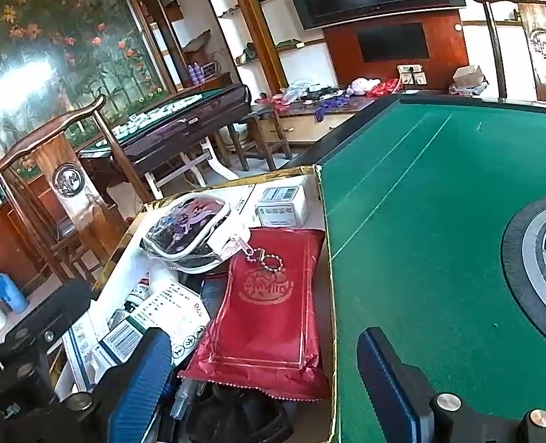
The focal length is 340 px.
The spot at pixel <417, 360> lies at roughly 19.5 cm from the camera.
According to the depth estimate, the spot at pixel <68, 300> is 13.4 cm from the camera.
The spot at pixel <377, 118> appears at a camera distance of 58.9 cm.
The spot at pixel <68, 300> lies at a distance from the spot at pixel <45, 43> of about 312.2 cm.
